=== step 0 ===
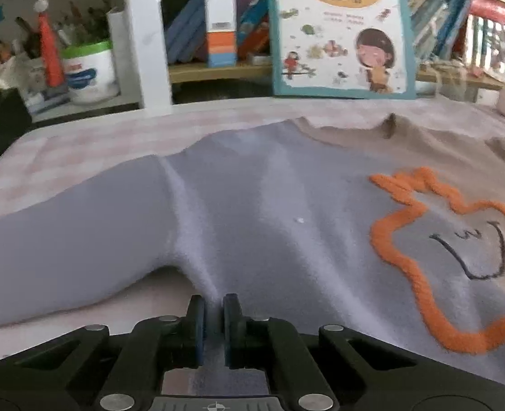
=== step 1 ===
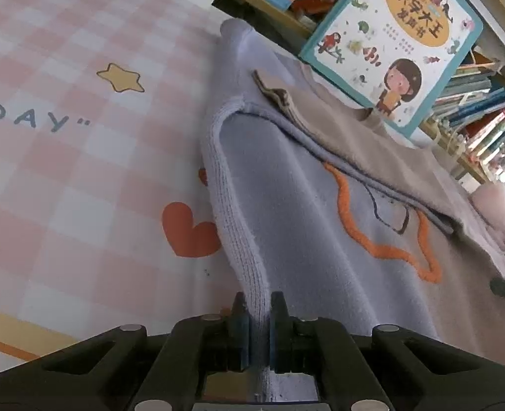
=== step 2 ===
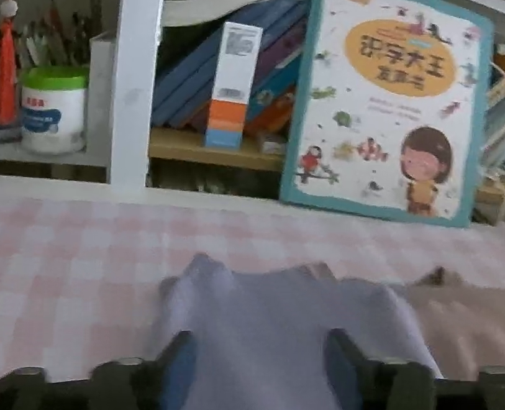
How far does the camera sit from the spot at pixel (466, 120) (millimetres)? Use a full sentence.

Measured from the camera, the spot at pixel (466, 120) is 529 mm away.

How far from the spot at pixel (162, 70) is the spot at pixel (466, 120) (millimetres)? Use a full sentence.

The real-world distance between the spot at pixel (466, 120) and the spot at pixel (162, 70) is approximately 382 mm.

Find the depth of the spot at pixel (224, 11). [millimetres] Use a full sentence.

The distance between the camera and the spot at pixel (224, 11) comes out to 479 mm.

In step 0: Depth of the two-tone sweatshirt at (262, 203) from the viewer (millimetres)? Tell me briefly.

The two-tone sweatshirt at (262, 203) sits 224 mm from the camera.

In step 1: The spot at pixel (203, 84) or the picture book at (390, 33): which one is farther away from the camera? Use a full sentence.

Of the spot at pixel (203, 84) and the picture book at (390, 33), the more remote from the camera is the picture book at (390, 33).

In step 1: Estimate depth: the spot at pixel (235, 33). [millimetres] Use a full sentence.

Measured from the camera, the spot at pixel (235, 33) is 369 mm away.

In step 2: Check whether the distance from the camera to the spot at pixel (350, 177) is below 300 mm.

No.

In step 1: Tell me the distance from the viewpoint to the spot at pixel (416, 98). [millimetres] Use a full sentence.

The distance between the camera and the spot at pixel (416, 98) comes out to 569 mm.

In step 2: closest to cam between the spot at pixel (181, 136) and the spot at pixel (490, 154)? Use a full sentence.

Of the spot at pixel (181, 136) and the spot at pixel (490, 154), the lower depth value goes to the spot at pixel (181, 136).

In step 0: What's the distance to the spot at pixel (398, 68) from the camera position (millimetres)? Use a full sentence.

From where the picture was taken, the spot at pixel (398, 68) is about 486 mm away.

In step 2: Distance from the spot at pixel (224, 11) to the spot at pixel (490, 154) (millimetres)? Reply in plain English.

Straight-line distance, the spot at pixel (490, 154) to the spot at pixel (224, 11): 441 mm.

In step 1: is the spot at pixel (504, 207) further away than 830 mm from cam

No.

